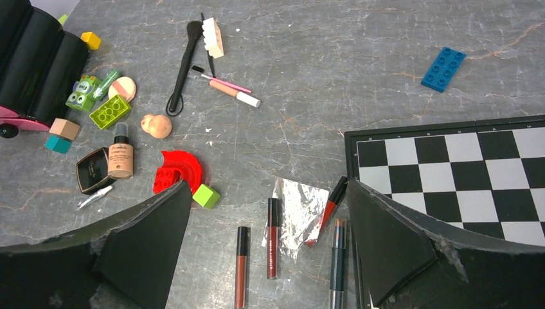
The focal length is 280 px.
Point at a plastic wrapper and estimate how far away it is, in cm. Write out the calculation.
Position in the image: (303, 199)
Opposite edges: (285, 254), (302, 184)
Span in the image = √((302 − 285)² + (254 − 184)²) = 72 px
Physical span ≈ 9.6 cm
Distance from the camera = focal length × physical span ÷ span in the image = 280 × 9.6 ÷ 72 = 37.3 cm
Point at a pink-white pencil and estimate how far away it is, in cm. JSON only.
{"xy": [195, 67], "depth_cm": 50.1}
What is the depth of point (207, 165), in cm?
43.8
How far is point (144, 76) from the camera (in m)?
0.54
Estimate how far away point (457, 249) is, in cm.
6.2
